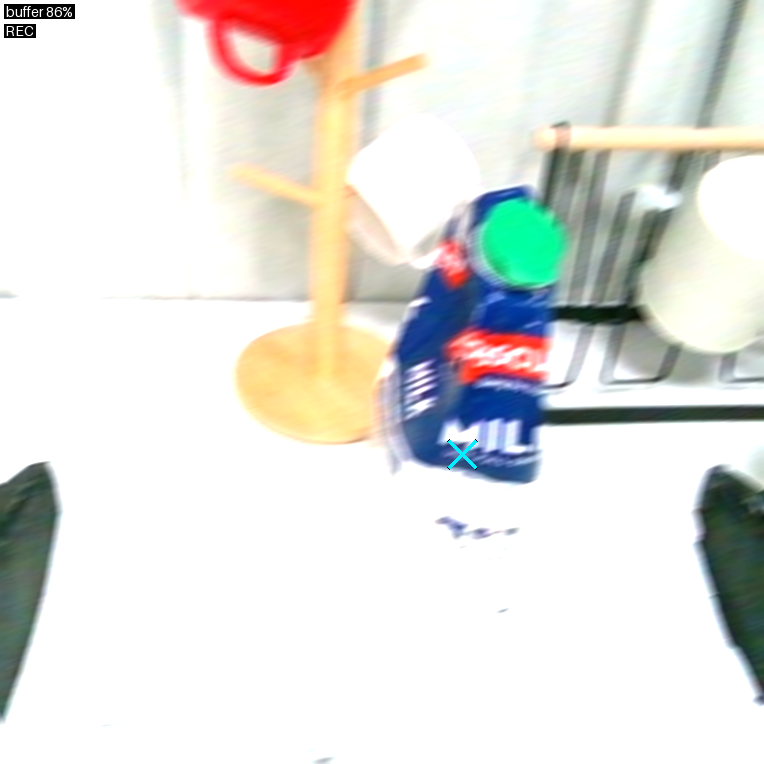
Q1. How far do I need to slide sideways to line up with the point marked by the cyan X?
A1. Right by 5.7 centimetres

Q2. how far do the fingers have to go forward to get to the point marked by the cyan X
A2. Approximately 15.5 centimetres

